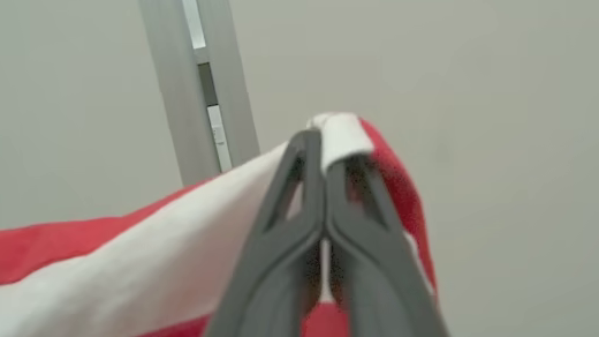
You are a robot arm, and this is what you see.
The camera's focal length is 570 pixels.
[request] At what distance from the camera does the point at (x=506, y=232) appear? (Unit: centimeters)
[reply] 53.4 centimeters.
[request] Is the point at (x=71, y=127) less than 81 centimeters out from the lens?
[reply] Yes.
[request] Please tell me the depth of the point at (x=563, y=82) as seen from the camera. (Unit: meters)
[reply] 0.495 meters.
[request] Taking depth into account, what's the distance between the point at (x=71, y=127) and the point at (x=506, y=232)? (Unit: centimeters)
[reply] 43.9 centimeters.
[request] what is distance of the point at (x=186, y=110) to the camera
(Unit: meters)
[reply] 0.561 meters.
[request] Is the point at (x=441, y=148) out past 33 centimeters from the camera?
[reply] Yes.
